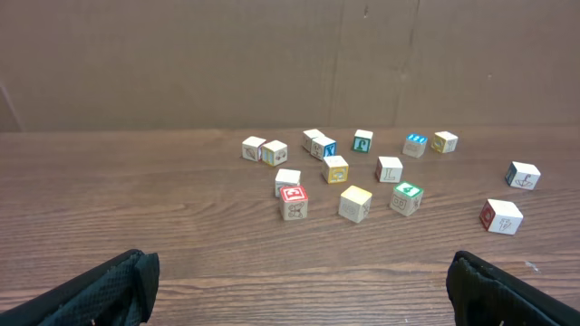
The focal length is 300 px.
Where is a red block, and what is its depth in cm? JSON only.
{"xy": [294, 203], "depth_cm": 35.8}
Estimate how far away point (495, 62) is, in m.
0.61
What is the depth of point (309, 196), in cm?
41.9
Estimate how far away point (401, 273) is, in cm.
30.5
